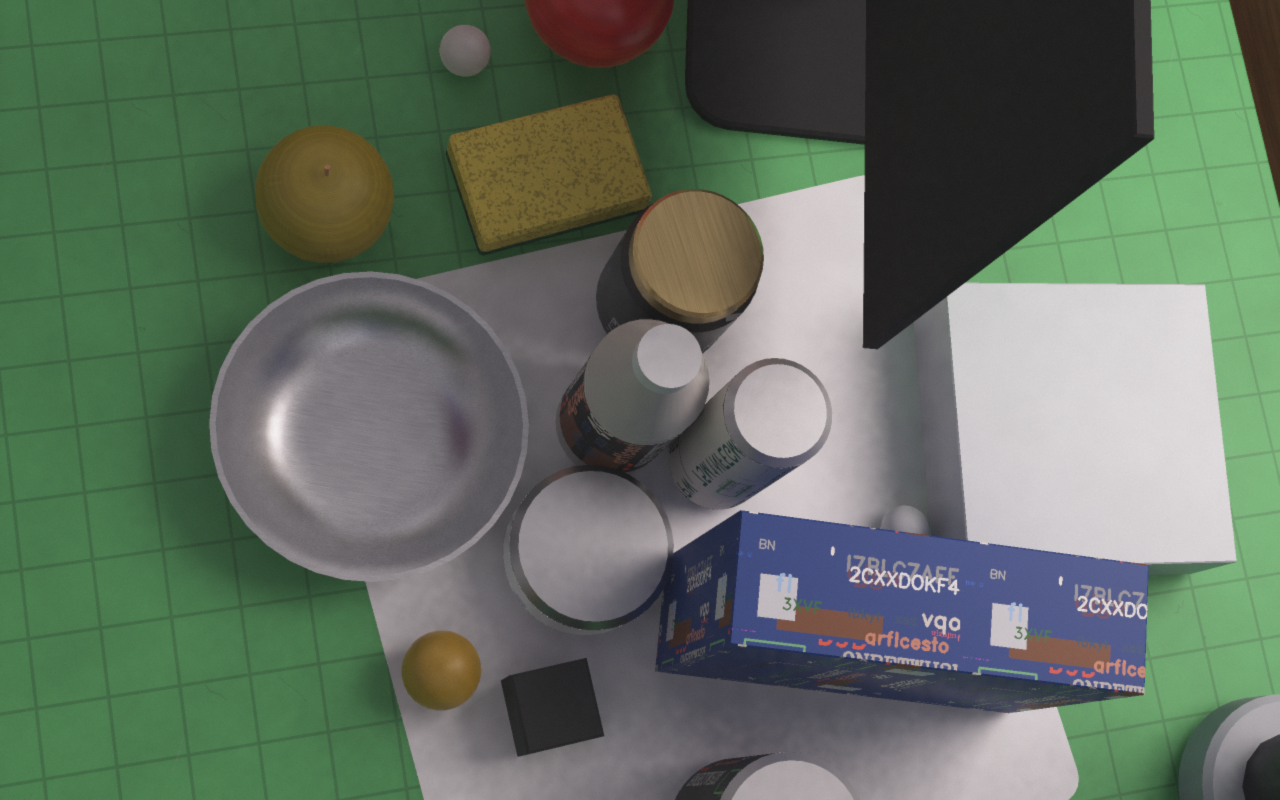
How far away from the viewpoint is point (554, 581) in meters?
0.936

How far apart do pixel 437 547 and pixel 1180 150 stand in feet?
1.649

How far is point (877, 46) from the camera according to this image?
963mm

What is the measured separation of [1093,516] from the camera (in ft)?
3.219

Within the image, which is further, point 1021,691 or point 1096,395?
point 1096,395

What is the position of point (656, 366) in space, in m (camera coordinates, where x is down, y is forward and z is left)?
(-0.015, 0.846, -0.007)

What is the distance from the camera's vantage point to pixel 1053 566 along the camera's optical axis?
2.795 ft

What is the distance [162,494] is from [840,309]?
37.9cm

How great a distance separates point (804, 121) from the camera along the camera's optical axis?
1045 millimetres

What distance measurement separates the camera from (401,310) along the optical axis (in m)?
0.965

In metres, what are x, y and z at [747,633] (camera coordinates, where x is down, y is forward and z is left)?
(0.103, 0.818, -0.047)

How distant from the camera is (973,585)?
84.2 centimetres

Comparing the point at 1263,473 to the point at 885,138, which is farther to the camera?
the point at 1263,473

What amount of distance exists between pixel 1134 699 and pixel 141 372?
56.0 centimetres

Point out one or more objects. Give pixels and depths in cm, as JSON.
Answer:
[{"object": "box", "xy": [902, 616], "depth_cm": 83.3}]

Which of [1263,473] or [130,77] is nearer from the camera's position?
[130,77]

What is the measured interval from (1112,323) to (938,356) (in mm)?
97

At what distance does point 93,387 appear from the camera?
948mm
